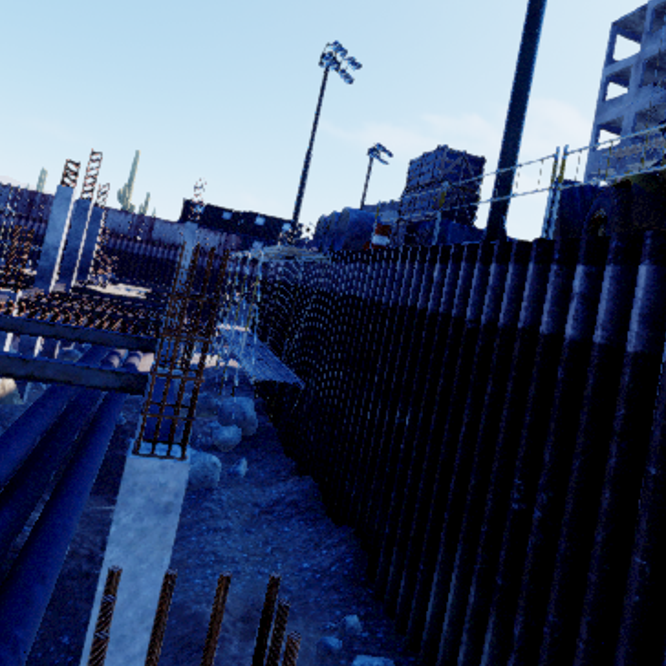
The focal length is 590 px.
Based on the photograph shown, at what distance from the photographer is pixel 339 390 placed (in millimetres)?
14973

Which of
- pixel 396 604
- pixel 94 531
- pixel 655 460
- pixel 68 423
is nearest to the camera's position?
pixel 655 460

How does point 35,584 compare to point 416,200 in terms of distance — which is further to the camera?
point 416,200

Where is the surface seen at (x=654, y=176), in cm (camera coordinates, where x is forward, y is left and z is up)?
(1057, -625, 306)

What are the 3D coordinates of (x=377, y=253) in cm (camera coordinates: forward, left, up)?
(1385, -112, 198)

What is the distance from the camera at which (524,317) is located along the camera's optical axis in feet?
24.9

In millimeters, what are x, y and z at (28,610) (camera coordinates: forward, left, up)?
(8546, 3901, -3505)

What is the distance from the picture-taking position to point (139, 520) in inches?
244

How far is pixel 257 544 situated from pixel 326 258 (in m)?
9.15

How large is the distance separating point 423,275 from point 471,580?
17.1 feet

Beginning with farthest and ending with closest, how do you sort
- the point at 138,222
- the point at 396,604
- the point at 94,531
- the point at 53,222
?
the point at 138,222, the point at 53,222, the point at 94,531, the point at 396,604

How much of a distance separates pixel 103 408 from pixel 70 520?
7885mm

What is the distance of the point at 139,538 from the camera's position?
20.4 feet

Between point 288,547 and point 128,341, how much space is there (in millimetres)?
6765

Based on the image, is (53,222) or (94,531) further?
(53,222)

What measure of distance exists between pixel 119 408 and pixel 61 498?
8.04 m

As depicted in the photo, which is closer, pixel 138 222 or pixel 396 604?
pixel 396 604

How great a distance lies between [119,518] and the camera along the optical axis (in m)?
6.15

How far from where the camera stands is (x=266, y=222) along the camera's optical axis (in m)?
60.1

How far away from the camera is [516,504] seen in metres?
7.25

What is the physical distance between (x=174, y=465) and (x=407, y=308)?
6.38 meters

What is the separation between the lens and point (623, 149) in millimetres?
37090

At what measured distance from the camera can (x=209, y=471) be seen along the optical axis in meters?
15.6
